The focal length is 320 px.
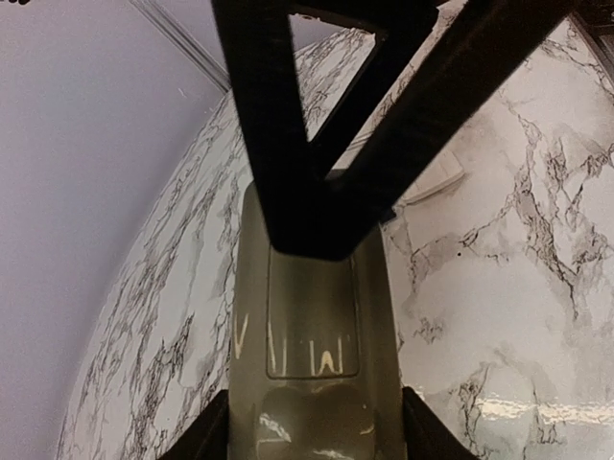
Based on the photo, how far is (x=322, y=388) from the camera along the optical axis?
0.246ft

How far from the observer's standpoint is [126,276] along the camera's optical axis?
1.625 feet

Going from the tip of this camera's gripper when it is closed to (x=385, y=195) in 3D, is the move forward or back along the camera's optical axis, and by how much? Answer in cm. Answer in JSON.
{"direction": "back", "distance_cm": 3.8}

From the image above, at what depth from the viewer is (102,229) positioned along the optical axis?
539mm

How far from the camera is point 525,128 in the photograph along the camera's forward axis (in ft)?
0.631

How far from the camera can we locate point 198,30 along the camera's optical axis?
0.650 meters

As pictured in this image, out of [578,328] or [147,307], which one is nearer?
[578,328]

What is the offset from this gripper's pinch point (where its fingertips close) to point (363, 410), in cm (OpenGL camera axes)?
(1.1, 1.0, 2.1)

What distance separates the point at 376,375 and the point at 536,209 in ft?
0.500

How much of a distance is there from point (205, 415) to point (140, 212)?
0.630 m

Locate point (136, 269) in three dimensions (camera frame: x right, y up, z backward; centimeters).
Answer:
(-28.8, -5.4, -47.7)

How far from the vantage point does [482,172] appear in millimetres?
199

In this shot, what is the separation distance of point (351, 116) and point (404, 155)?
0.187ft

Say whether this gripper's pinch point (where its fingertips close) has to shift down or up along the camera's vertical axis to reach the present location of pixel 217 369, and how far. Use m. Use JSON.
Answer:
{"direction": "down", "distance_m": 0.057}

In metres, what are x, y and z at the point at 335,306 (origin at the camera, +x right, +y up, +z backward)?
(0.006, -0.019, -0.088)

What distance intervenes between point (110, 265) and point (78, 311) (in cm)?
11.3

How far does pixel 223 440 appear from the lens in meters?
0.076

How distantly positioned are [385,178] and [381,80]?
0.061m

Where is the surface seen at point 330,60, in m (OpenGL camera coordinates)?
(0.028, 0.279, -0.462)

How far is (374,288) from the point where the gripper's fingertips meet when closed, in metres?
0.041

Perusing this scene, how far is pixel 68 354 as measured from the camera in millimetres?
460

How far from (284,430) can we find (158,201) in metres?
0.607

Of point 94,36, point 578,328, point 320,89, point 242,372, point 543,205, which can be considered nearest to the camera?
point 242,372

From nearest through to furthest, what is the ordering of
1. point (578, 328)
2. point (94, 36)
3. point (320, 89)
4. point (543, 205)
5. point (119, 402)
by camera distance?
point (578, 328) → point (543, 205) → point (119, 402) → point (320, 89) → point (94, 36)

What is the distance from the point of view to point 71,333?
0.471 meters

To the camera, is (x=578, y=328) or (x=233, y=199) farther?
(x=233, y=199)

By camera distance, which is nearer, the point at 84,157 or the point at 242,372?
the point at 242,372
